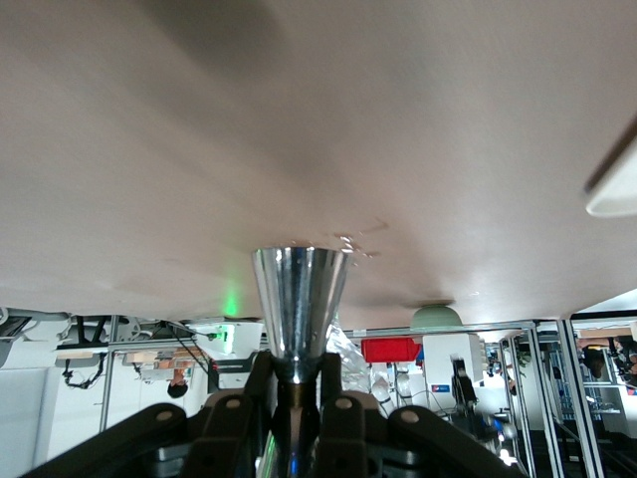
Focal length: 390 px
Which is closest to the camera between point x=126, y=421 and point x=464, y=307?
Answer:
Point x=126, y=421.
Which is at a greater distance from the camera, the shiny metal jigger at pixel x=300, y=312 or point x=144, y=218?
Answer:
Point x=144, y=218.
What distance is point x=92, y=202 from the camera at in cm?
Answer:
~28.7 cm.
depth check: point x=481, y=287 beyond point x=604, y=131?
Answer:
Yes.
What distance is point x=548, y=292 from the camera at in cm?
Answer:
~83.4 cm.
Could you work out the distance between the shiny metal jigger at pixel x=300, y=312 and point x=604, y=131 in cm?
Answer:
~20.7 cm.
